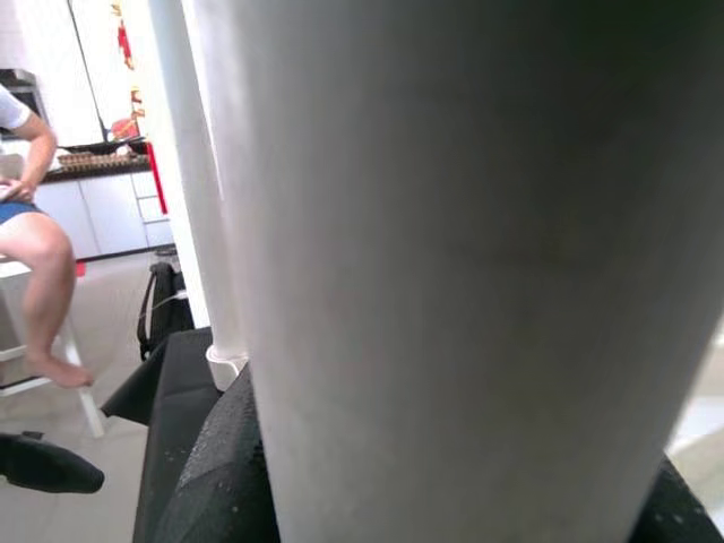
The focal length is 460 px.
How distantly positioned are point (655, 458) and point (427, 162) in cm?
5.2

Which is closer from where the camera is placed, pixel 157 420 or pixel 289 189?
pixel 289 189

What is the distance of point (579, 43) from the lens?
0.110 feet

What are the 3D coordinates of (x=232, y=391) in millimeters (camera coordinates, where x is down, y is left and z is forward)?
(20, 20, 71)

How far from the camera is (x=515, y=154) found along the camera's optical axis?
38 millimetres

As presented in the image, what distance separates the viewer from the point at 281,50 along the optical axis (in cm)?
3.9

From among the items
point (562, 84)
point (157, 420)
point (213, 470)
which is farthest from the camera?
point (157, 420)

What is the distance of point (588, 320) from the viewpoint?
0.046 meters

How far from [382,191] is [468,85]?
0.011 meters

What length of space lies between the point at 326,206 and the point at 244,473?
0.128 feet

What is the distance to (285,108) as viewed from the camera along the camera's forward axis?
4.1 centimetres

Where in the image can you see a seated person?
(33, 248)

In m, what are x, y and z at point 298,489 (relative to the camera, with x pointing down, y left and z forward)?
(0.031, 0.009, 0.062)

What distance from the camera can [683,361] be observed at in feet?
0.170

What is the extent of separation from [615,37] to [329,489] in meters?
0.058

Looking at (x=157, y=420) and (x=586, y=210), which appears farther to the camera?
(x=157, y=420)

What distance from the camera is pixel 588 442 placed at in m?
0.054

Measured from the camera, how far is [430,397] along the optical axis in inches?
2.00
